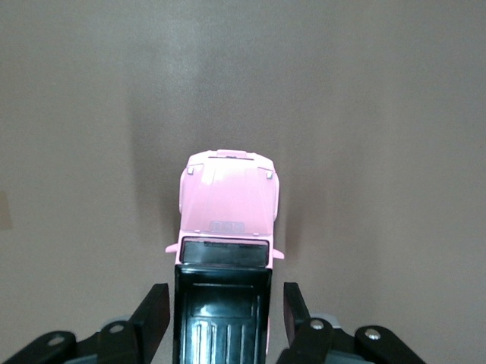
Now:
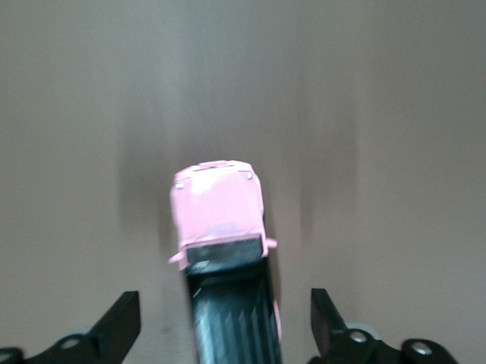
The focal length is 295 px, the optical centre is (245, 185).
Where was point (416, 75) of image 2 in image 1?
[456, 302]
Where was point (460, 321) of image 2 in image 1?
out of view
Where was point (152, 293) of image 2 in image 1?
out of view
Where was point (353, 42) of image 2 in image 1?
[388, 270]
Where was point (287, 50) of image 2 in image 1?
[316, 279]
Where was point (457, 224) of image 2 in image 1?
out of view
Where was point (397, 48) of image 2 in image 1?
[437, 274]
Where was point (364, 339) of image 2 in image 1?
on the gripper
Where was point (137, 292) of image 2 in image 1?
on the gripper
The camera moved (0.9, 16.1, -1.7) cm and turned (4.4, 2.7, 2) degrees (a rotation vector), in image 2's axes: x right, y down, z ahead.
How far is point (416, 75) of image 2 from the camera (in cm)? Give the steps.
In image 1: (456, 302)
Lens distortion: small
Corrected for the turn = (456, 302) rotated by (-4.4, -2.7, -2) degrees = (446, 317)
Shift in y = 317 - 75 = 242 px
Pixels from centre = 317 - 185 = 132 px
Depth = (focal length · move down - pixels from centre · move ahead) / shift = (295 · 16.1 - 132 · (-1.7)) / 242 = (4749.5 - (-224.4)) / 242 = 4973.9 / 242 = 20.6 cm
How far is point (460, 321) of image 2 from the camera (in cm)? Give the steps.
In image 1: out of view, so can't triangulate
Depth by eye ≈ 21.0 cm
